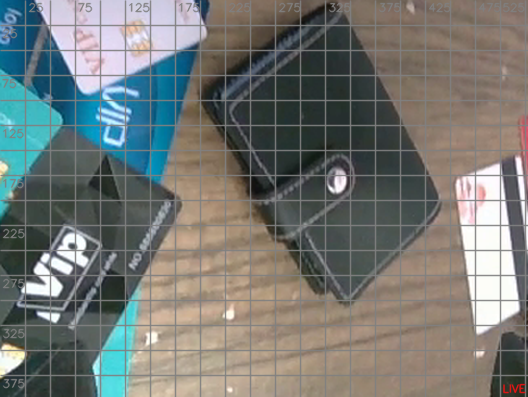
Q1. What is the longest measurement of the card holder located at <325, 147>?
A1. 0.108 meters.

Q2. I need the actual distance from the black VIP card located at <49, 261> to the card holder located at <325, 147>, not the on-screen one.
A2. 0.110 meters.

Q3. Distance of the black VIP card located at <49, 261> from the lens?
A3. 0.213 meters.

